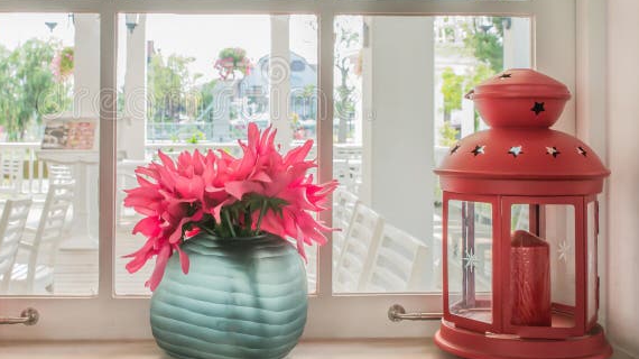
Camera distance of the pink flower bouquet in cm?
85.8
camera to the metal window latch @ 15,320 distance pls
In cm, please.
96.0
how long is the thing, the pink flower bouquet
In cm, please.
19.7
